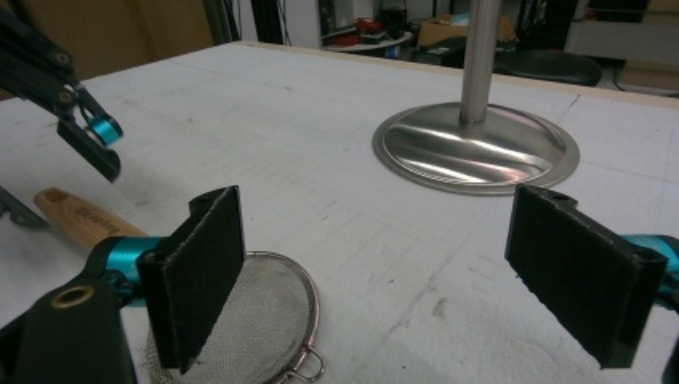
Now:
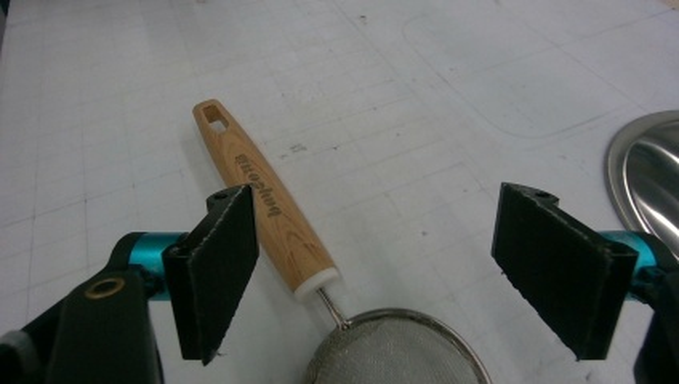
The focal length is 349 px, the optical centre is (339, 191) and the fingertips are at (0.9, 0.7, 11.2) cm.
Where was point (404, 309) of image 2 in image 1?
[261, 251]
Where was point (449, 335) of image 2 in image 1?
[294, 266]
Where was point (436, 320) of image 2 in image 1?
[285, 256]
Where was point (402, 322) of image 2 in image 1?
[262, 259]
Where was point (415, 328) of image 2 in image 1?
[270, 264]
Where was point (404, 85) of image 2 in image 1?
[226, 146]
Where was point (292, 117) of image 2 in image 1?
[134, 188]
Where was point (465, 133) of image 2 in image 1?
[275, 158]
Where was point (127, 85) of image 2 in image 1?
out of view
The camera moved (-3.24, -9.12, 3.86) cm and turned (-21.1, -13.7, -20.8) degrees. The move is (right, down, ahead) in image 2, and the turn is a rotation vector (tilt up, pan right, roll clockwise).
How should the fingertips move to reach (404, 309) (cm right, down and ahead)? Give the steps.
Same point in image 1: (261, 251)
Lens distortion: small
Corrected for the turn = (261, 251) rotated by (21.1, 13.7, 20.8) degrees = (352, 107)
Shift in y = 107 − 309 = -202 px
Pixels from centre = 107 − 191 = -84 px
Depth = (focal length × move down − pixels from centre × move ahead) ÷ shift = (349 × (-9.12) − (-84) × 3.86) ÷ (-202) = (-3182.88 − (-324.24)) ÷ (-202) = -2858.64 ÷ (-202) = 14.2 cm
Right of the camera = (x − centre x) × depth ÷ focal length = (404 − 339) × 14.2 ÷ 349 = 2.6 cm
Down from the camera = (y − centre y) × depth ÷ focal length = (309 − 191) × 14.2 ÷ 349 = 4.8 cm
Offset = (right, down, depth) − fingertips = (2.6, 4.8, 14.2) − (0.9, 0.7, 11.2) = (1.7, 4.1, 3.0) cm
Would the fingertips close on that exact spot? no
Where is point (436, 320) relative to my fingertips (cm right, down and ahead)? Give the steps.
Same point in image 1: (285, 256)
Lens distortion: small
Corrected for the turn = (285, 256) rotated by (21.1, 13.7, 20.8) degrees = (372, 120)
Shift in y = 120 − 320 = -200 px
Pixels from centre = 120 − 191 = -71 px
Depth = (focal length × move down − pixels from centre × move ahead) ÷ shift = (349 × (-9.12) − (-71) × 3.86) ÷ (-200) = (-3182.88 − (-274.06)) ÷ (-200) = -2908.82 ÷ (-200) = 14.5 cm
Right of the camera = (x − centre x) × depth ÷ focal length = (436 − 339) × 14.5 ÷ 349 = 4.0 cm
Down from the camera = (y − centre y) × depth ÷ focal length = (320 − 191) × 14.5 ÷ 349 = 5.4 cm
Offset = (right, down, depth) − fingertips = (4.0, 5.4, 14.5) − (0.9, 0.7, 11.2) = (3.1, 4.7, 3.3) cm
Would the fingertips close on that exact spot? no
